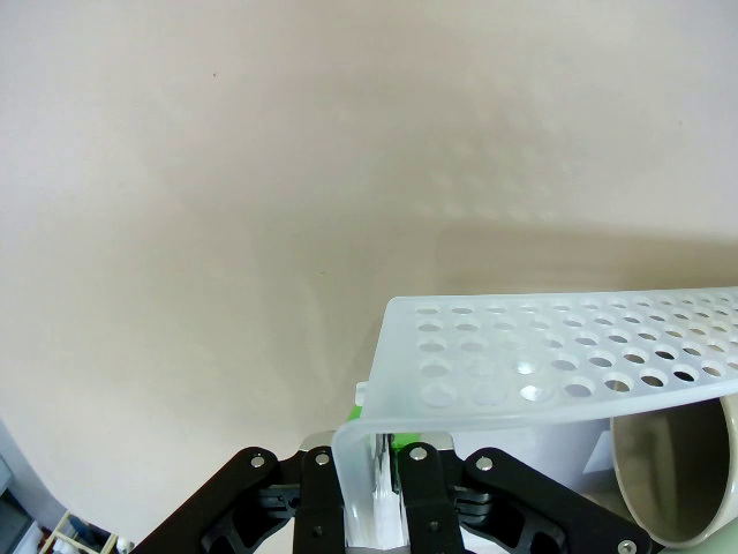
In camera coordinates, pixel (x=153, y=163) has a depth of 158 millimetres.
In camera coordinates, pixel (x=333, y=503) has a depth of 82 millimetres.
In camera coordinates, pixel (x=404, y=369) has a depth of 107 millimetres.
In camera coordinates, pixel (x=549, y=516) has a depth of 74 millimetres.
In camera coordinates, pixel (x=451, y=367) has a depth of 108 millimetres.
